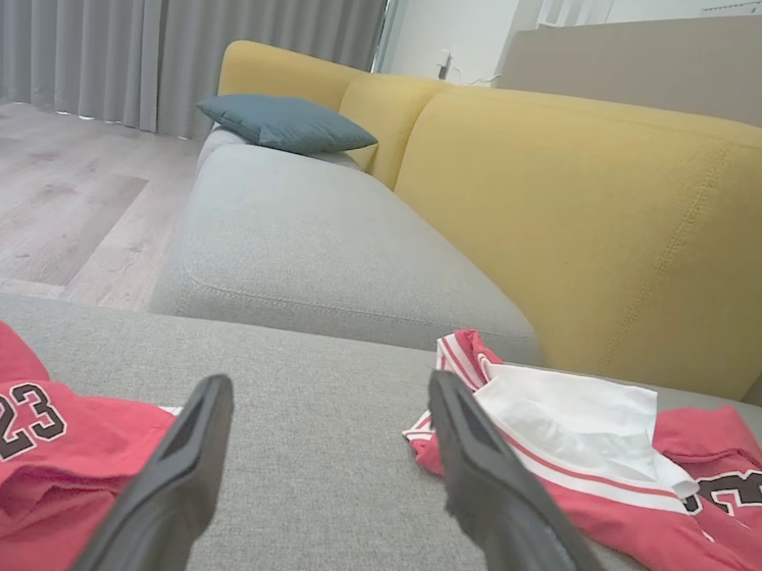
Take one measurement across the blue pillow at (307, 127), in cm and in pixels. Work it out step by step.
Real size ≈ 65.5 cm
Endpoints: (197, 105), (377, 141)
Size in the image = sqrt((377 - 197)^2 + (141 - 105)^2) = 184 px
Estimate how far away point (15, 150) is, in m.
2.188
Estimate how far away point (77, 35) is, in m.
3.095
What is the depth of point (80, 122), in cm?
309.0
